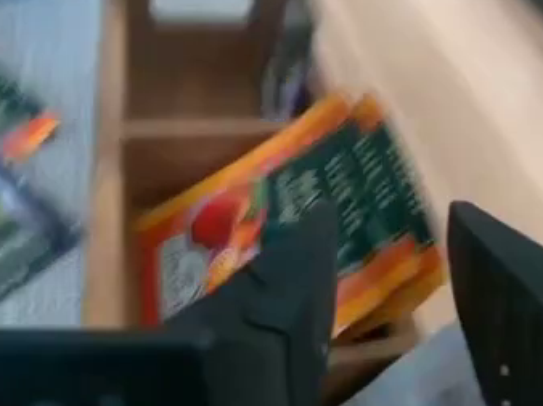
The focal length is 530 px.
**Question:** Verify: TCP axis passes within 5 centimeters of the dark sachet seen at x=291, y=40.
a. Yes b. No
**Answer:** a

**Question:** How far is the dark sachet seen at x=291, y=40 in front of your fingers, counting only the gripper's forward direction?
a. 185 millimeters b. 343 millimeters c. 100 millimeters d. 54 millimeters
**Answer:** c

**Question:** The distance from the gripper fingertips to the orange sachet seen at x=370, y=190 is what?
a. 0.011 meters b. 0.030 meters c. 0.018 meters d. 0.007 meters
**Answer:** b

